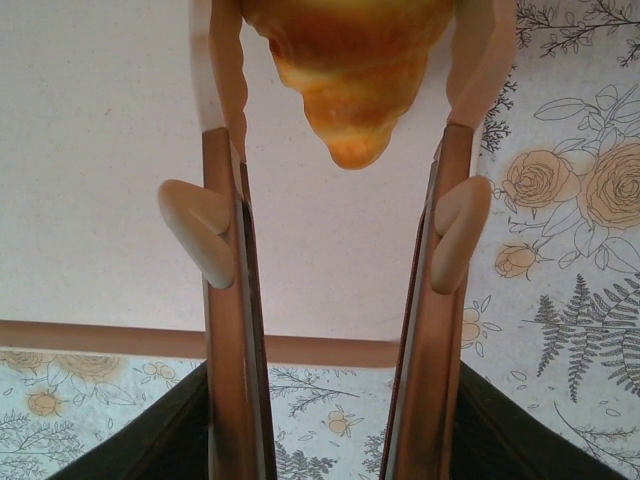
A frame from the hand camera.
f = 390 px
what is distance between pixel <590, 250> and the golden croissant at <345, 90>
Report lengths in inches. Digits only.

5.7

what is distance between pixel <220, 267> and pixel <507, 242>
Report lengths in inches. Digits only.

5.9

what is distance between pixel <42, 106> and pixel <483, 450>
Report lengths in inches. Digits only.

8.3

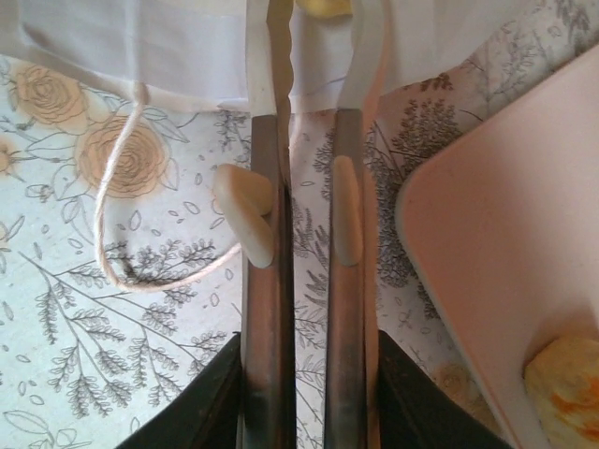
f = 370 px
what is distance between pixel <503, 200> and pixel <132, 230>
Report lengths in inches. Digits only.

8.8

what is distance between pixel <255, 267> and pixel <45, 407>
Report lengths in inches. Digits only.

6.4

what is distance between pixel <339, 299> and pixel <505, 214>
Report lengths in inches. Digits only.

7.9

